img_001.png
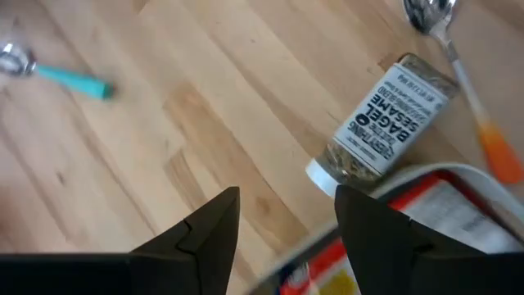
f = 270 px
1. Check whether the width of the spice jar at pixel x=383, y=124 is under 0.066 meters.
Yep
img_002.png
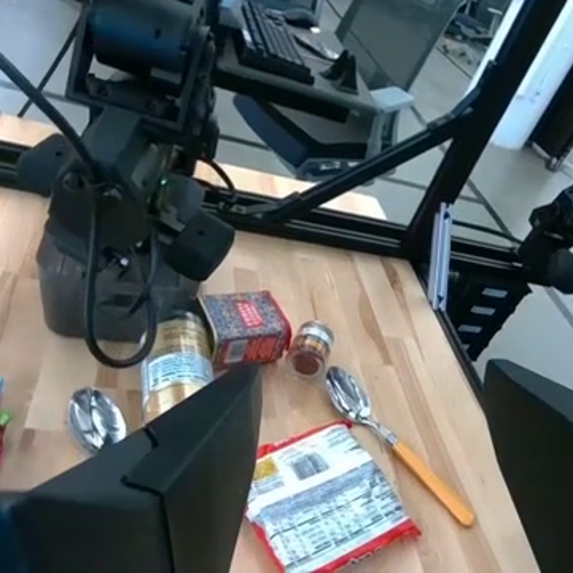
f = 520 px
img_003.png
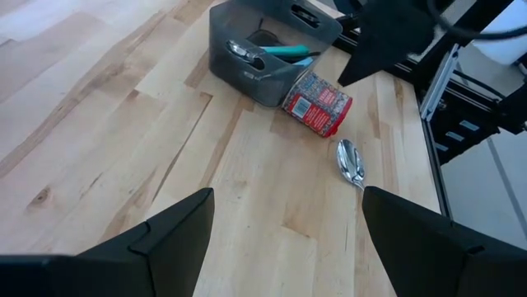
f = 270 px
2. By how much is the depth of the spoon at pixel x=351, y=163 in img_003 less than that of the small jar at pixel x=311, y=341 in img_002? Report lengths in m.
0.160 meters
